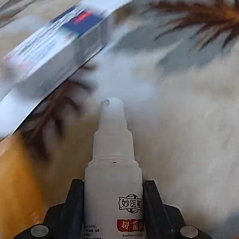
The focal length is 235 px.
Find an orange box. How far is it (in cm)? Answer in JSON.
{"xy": [5, 183], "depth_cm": 11.8}
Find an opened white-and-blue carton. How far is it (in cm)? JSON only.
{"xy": [62, 42], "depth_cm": 14.0}
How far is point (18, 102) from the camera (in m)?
0.17
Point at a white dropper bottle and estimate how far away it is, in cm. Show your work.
Location: (112, 168)
Edges: (84, 190), (142, 190)
Span in pixels = 142 - 84 = 58 px
Physical span ~ 2.7 cm
Distance from the camera = focal length * physical span / span in pixels = 235 * 2.7 / 58 = 10.9 cm
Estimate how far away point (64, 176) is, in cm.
14.0
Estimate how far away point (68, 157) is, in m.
0.14
